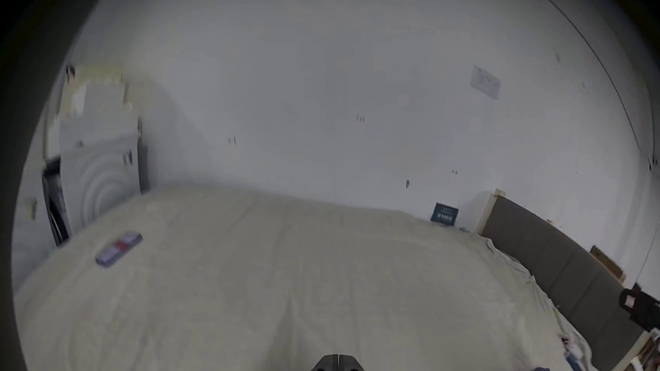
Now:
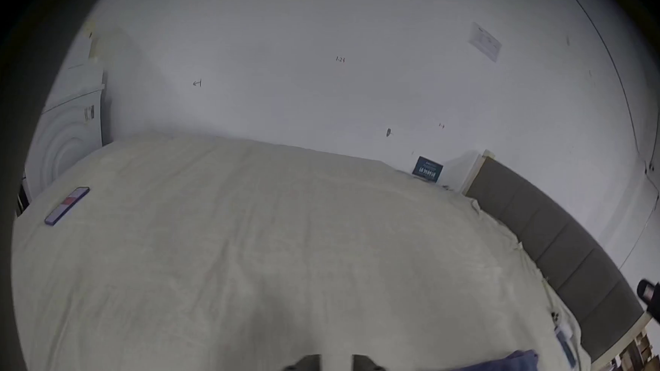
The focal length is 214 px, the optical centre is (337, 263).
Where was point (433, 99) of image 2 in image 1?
[445, 147]
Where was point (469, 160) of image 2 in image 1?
[482, 201]
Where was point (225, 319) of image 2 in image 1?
[298, 359]
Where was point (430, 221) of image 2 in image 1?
[449, 268]
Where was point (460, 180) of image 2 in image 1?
[475, 221]
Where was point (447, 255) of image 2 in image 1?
[464, 298]
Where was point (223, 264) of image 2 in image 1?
[290, 316]
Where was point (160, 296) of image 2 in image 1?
[240, 341]
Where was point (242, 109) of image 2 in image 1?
[275, 165]
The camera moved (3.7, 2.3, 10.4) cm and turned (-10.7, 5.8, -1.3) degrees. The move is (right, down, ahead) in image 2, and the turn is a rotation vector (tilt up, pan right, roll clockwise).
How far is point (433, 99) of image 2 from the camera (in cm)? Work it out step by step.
Same point in image 1: (445, 147)
Lens distortion: too large to triangulate
Depth by eye ≈ 80.9 cm
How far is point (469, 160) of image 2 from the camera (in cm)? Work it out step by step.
Same point in image 1: (482, 201)
Lens distortion: too large to triangulate
Depth by eye ≈ 105.8 cm
